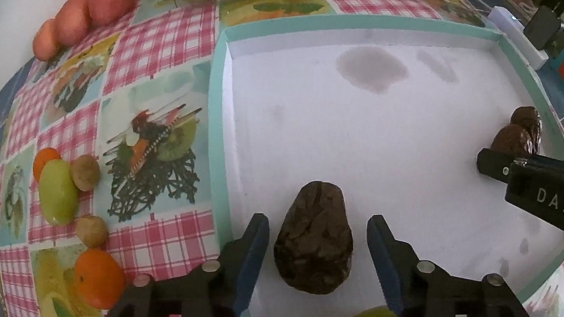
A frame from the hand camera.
* **closest to lens, the dark wrinkled avocado at (314, 243) or the white tray at (290, 121):** dark wrinkled avocado
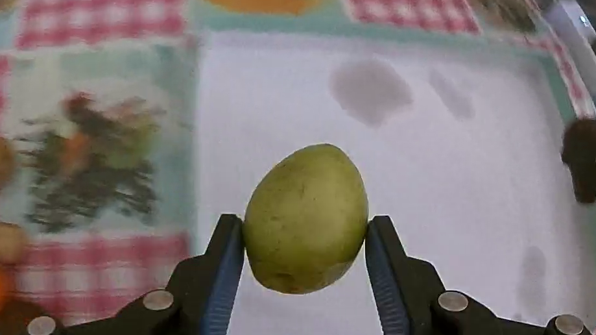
* **closest to lens, the white tray at (449, 136) or the large green fruit at (305, 218):** large green fruit
